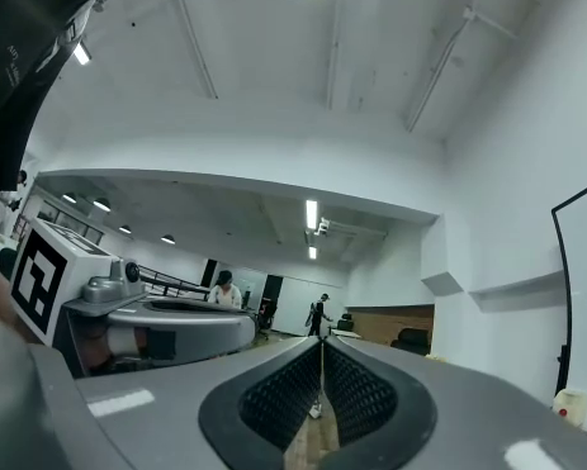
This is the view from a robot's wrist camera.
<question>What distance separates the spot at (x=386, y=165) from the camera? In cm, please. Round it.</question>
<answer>160 cm</answer>
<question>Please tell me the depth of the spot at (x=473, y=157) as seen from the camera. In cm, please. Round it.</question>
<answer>115 cm</answer>
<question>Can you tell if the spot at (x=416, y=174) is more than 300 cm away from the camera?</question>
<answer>Nope</answer>
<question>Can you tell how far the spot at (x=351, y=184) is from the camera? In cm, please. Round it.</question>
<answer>156 cm</answer>
